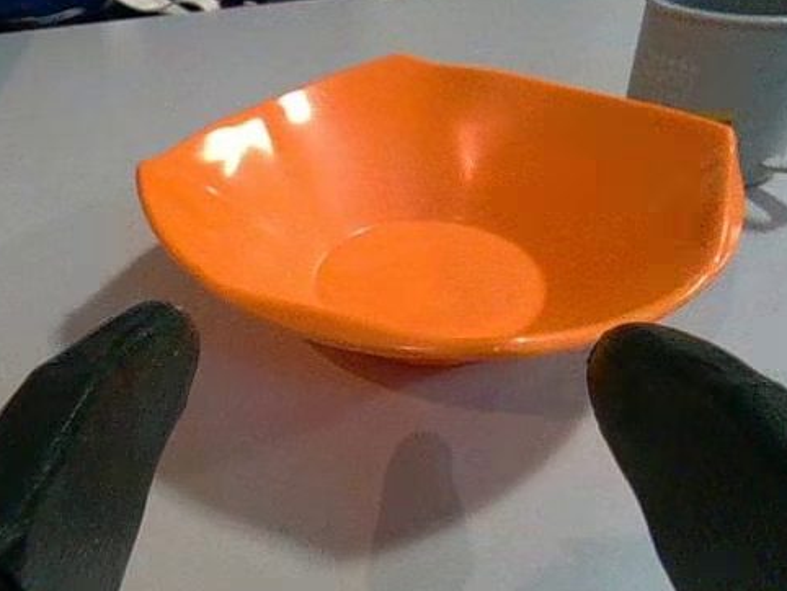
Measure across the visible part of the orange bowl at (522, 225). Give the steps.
True size ≈ 18.2 cm
Edges: (138, 168), (730, 257)
Size in the image = √((730 - 138)² + (257 - 168)²) = 599 px
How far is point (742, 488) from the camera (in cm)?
7.0
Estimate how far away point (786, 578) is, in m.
0.064
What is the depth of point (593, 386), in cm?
10.1
